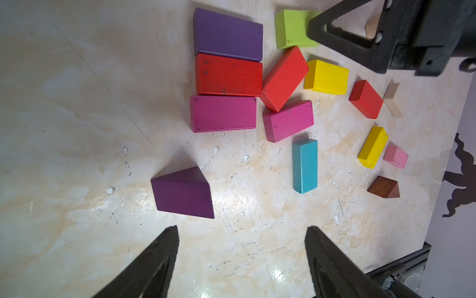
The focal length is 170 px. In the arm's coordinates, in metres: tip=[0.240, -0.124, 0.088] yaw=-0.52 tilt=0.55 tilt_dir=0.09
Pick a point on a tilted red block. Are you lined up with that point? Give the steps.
Tilted red block: at (284, 77)
Where the gripper would land: (216, 204)
Error right in the image: about 0.084 m
Error up in the image: about 0.100 m
Image right, in the arm's axes = (cos(yaw), sin(yaw)) = (cos(-0.52), sin(-0.52)) = (0.868, -0.497)
Image up, in the arm's axes = (-sin(yaw), cos(yaw)) = (0.497, 0.868)
Move = error right * image right + error up * image up = 0.084 * (0.868, -0.497) + 0.100 * (0.497, 0.868) = (0.123, 0.045) m
New position = tip + move = (0.240, -0.124) + (0.123, 0.045) = (0.363, -0.079) m
Distance to move = sqrt(0.123^2 + 0.045^2) = 0.131 m
Lined up (within 0.02 m)? 0.131 >= 0.02, so no
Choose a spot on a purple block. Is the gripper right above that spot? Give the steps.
Purple block: at (228, 33)
Where the gripper would land: (216, 204)
Error right in the image: about 0.021 m
Error up in the image: about 0.128 m
Image right, in the arm's axes = (cos(yaw), sin(yaw)) = (cos(-0.52), sin(-0.52)) = (0.868, -0.497)
Image up, in the arm's axes = (-sin(yaw), cos(yaw)) = (0.497, 0.868)
Move = error right * image right + error up * image up = 0.021 * (0.868, -0.497) + 0.128 * (0.497, 0.868) = (0.082, 0.101) m
New position = tip + move = (0.240, -0.124) + (0.082, 0.101) = (0.322, -0.023) m
Distance to move = sqrt(0.082^2 + 0.101^2) = 0.130 m
Lined up (within 0.02 m)? 0.130 >= 0.02, so no
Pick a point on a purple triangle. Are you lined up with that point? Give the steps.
Purple triangle: at (182, 193)
Where the gripper would land: (216, 204)
Error right in the image: about -0.022 m
Error up in the image: about 0.007 m
Image right, in the arm's axes = (cos(yaw), sin(yaw)) = (cos(-0.52), sin(-0.52)) = (0.868, -0.497)
Image up, in the arm's axes = (-sin(yaw), cos(yaw)) = (0.497, 0.868)
Move = error right * image right + error up * image up = -0.022 * (0.868, -0.497) + 0.007 * (0.497, 0.868) = (-0.016, 0.017) m
New position = tip + move = (0.240, -0.124) + (-0.016, 0.017) = (0.224, -0.107) m
Distance to move = sqrt((-0.016)^2 + 0.017^2) = 0.023 m
Lined up (within 0.02 m)? 0.023 >= 0.02, so no
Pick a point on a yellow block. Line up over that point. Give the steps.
Yellow block: at (326, 77)
Where the gripper would land: (216, 204)
Error right in the image: about 0.146 m
Error up in the image: about 0.105 m
Image right, in the arm's axes = (cos(yaw), sin(yaw)) = (cos(-0.52), sin(-0.52)) = (0.868, -0.497)
Image up, in the arm's axes = (-sin(yaw), cos(yaw)) = (0.497, 0.868)
Move = error right * image right + error up * image up = 0.146 * (0.868, -0.497) + 0.105 * (0.497, 0.868) = (0.179, 0.019) m
New position = tip + move = (0.240, -0.124) + (0.179, 0.019) = (0.419, -0.105) m
Distance to move = sqrt(0.179^2 + 0.019^2) = 0.180 m
Lined up already (within 0.02 m)? 0.180 >= 0.02, so no
